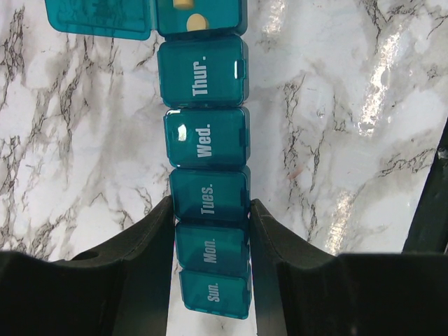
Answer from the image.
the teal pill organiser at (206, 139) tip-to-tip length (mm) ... 39
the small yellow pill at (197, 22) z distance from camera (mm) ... 111
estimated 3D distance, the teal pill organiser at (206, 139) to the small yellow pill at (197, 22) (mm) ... 48
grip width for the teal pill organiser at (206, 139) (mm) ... 27
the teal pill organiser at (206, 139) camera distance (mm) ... 124
